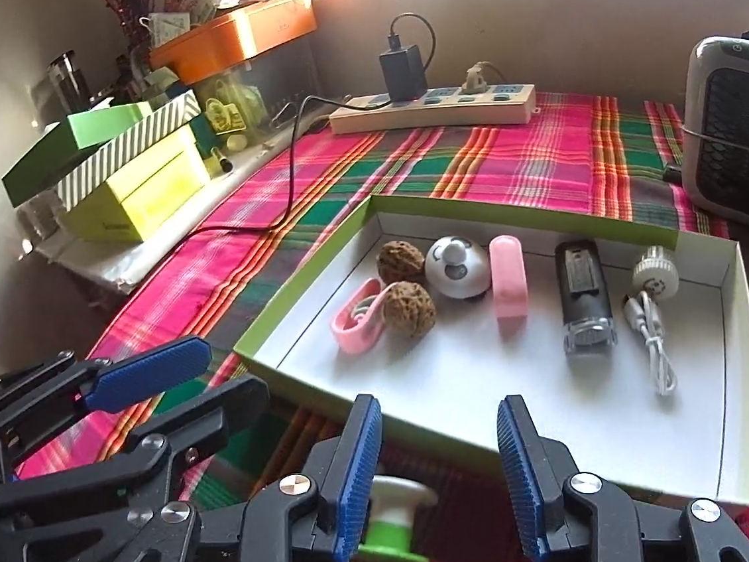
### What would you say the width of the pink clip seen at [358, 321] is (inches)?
About 1.1 inches

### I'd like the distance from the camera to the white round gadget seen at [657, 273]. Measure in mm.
About 190 millimeters

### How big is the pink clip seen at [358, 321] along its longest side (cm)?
About 3.8 centimeters

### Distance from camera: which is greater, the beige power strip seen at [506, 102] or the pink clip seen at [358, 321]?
The beige power strip

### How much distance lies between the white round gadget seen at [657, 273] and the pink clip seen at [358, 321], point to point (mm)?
About 161 millimeters

